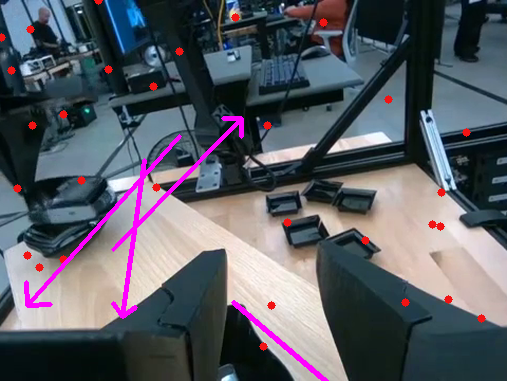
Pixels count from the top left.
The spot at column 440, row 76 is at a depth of 3300 mm.
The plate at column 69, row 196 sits 350 mm from the camera.
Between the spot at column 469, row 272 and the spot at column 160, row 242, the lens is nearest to the spot at column 160, row 242.
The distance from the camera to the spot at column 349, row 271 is 82 mm.
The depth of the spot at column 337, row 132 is 655 mm.
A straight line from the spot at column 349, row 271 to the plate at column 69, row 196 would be 345 mm long.
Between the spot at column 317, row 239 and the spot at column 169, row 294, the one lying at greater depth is the spot at column 317, row 239.
